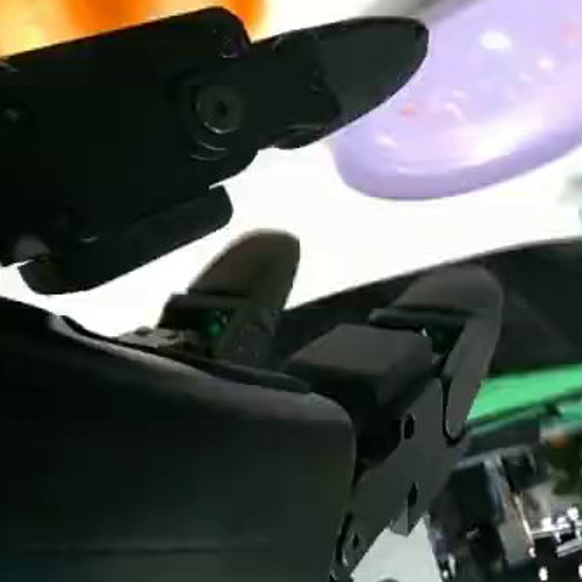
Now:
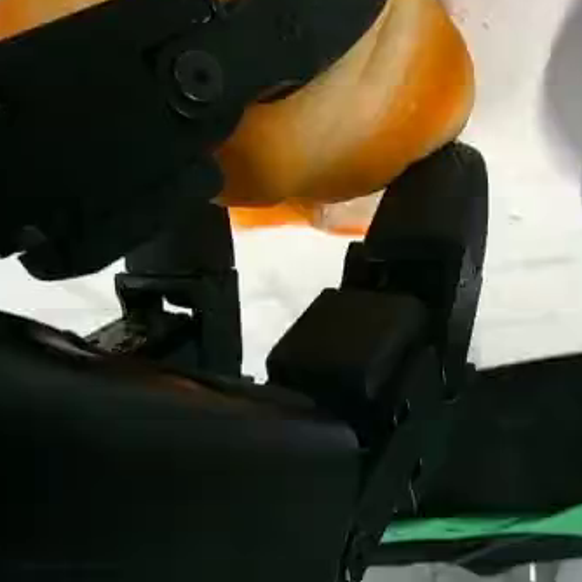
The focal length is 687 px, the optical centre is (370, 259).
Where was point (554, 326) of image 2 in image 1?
[318, 271]
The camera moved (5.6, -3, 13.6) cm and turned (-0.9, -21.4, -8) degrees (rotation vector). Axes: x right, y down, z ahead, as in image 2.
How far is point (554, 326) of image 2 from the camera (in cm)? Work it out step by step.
In image 1: (318, 271)
Lens distortion: small
Without the rotation = (318, 271) rotated by (0.9, 21.4, 8) degrees = (580, 271)
Shift in y = 271 - 326 = -55 px
Pixels from centre = 271 - 259 = 12 px
Depth = (focal length * move down - pixels from centre * move ahead) / shift = (687 * (-3) - 12 * 13.6) / (-55) = (-2061 - 163.2) / (-55) = -2224.2 / (-55) = 40.4 cm
